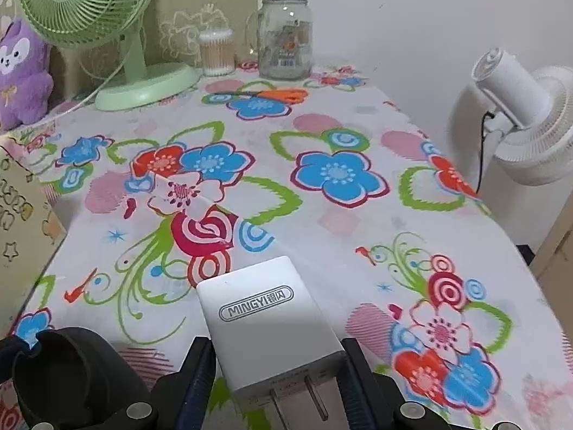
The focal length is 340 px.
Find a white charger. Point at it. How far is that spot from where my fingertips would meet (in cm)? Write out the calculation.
Where the fingertips would meet: at (278, 354), depth ~ 12.9 cm
White charger: at (271, 323), depth ~ 10.9 cm
Forward = object depth - fingertip depth = 10.9 - 12.9 = -2.0 cm
Right of the fingertips ~ -0.2 cm
Down from the fingertips ~ -1.6 cm
Total distance = sqrt(forward**2 + right**2 + down**2) = sqrt((-2.0)**2 + (-0.2)**2 + (-1.6)**2) = 2.6 cm
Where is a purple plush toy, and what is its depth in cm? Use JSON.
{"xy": [23, 76], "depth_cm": 38.3}
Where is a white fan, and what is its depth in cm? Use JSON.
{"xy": [539, 119], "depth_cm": 43.9}
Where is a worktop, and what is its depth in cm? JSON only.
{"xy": [386, 227], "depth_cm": 22.8}
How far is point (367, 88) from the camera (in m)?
0.426
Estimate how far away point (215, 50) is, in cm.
44.9
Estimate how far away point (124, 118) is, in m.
0.382
